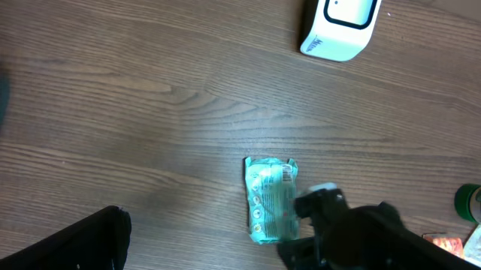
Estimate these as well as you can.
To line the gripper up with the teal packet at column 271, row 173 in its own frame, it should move 0.05 m right and 0.14 m down.
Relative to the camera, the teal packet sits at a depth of 0.37 m.
